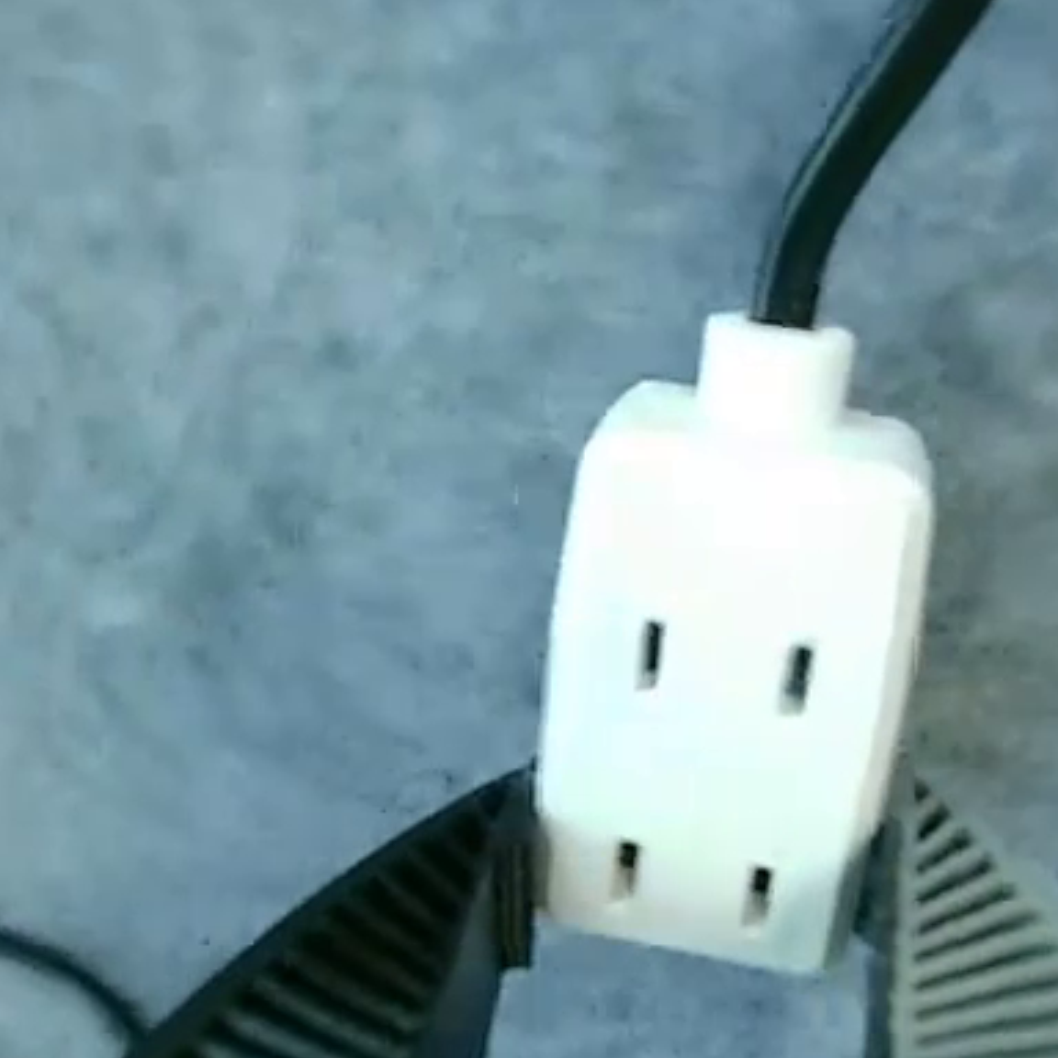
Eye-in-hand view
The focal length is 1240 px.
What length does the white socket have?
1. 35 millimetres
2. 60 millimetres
2
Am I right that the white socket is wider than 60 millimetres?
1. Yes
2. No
2
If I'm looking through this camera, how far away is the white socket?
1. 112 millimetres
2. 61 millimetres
1
